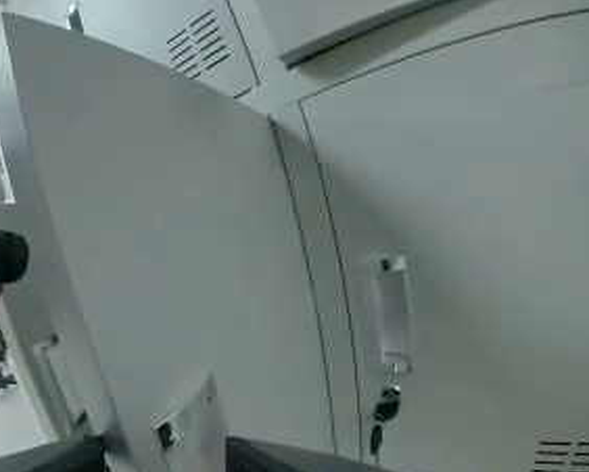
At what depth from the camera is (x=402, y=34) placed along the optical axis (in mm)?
239

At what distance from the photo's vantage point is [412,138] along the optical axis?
25.3cm

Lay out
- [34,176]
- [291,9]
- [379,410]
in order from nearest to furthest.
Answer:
[34,176] → [291,9] → [379,410]

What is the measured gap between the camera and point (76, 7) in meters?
0.36

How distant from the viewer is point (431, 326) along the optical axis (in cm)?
27.0

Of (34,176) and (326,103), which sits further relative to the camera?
(326,103)

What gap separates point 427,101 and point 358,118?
2.11 inches

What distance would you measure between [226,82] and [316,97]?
94 millimetres

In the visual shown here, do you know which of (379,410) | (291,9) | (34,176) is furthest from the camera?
(379,410)

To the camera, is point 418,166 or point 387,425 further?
point 387,425

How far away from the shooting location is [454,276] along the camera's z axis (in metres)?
0.26

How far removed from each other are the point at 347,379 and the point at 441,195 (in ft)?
0.61

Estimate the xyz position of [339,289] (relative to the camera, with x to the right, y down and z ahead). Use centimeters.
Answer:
(4.2, 4.7, 30.1)

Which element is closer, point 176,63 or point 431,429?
point 431,429

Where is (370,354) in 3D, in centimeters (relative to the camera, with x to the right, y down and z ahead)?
(7.5, 10.6, 29.7)

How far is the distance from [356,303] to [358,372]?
7.0 centimetres

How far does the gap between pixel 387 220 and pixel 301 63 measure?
0.486ft

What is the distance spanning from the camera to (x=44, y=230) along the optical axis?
0.234ft

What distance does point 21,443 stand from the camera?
3.317ft

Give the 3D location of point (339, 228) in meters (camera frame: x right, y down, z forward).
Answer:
(0.039, -0.007, 0.291)

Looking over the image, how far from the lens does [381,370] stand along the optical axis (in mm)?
294

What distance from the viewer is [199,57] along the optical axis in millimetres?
311

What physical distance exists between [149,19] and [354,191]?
30.4 cm
